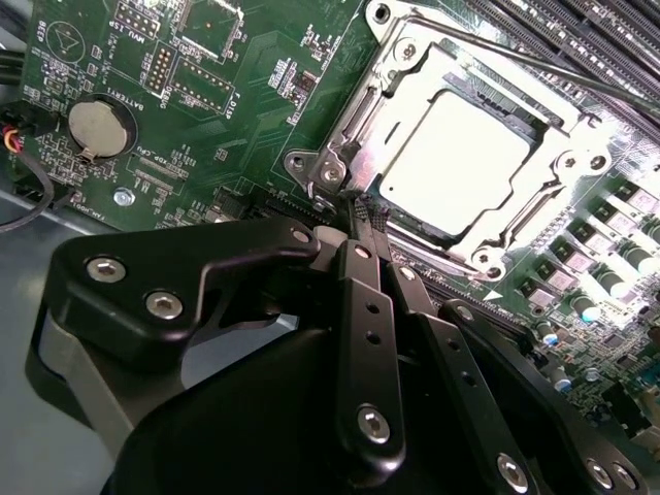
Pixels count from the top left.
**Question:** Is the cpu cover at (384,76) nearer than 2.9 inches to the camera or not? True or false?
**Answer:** false

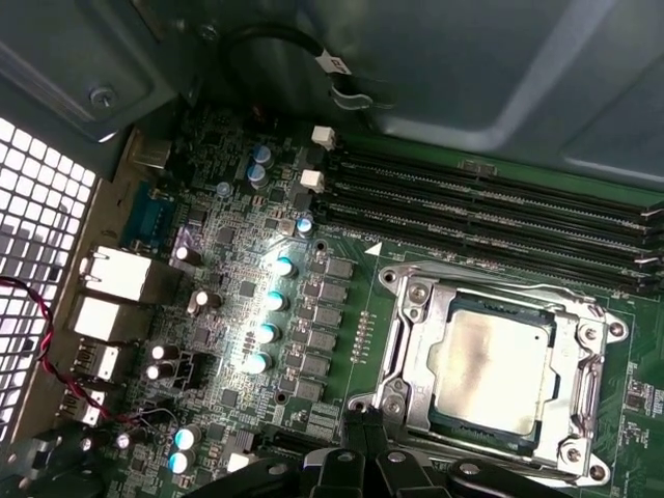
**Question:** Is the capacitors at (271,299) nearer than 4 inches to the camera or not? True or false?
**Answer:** false

